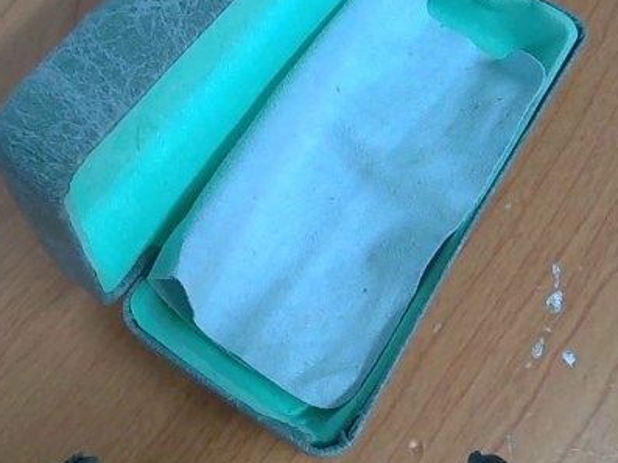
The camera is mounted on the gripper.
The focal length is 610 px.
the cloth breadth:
0.060m.
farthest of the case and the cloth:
The cloth.
